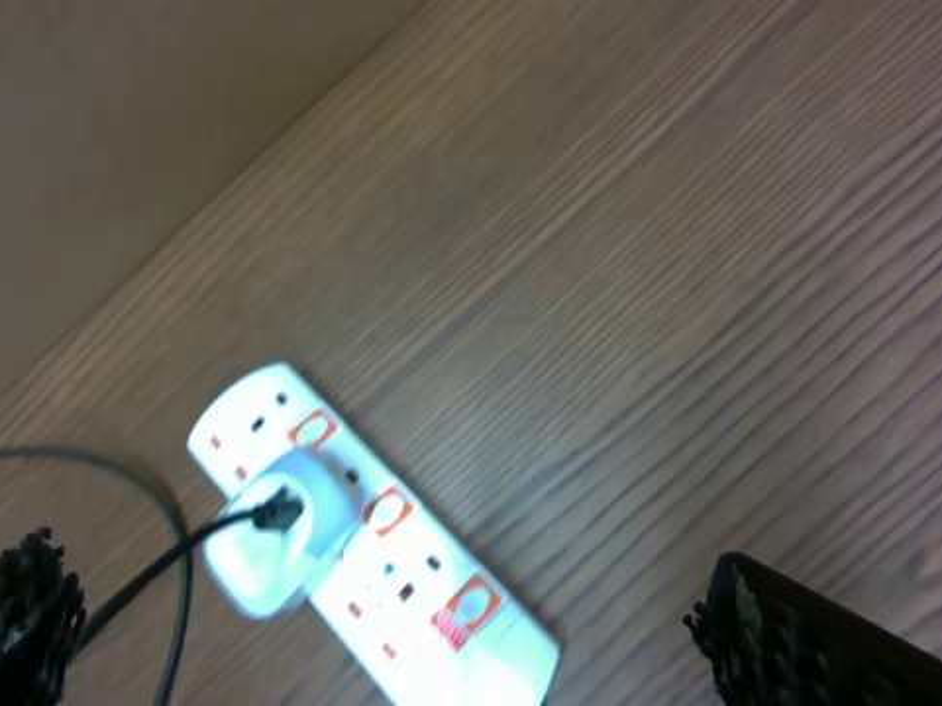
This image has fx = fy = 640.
Question: Please tell me how long the charger is.
A: 2 centimetres
B: 4 centimetres
C: 13 centimetres
D: 7 centimetres
Answer: D

Question: Checking: how far is the charger from my camera right now?
A: 40 centimetres
B: 18 centimetres
C: 27 centimetres
Answer: C

Question: How wide is the charger, so I know how far to open the claw? A rough figure will do.
Answer: 5 centimetres

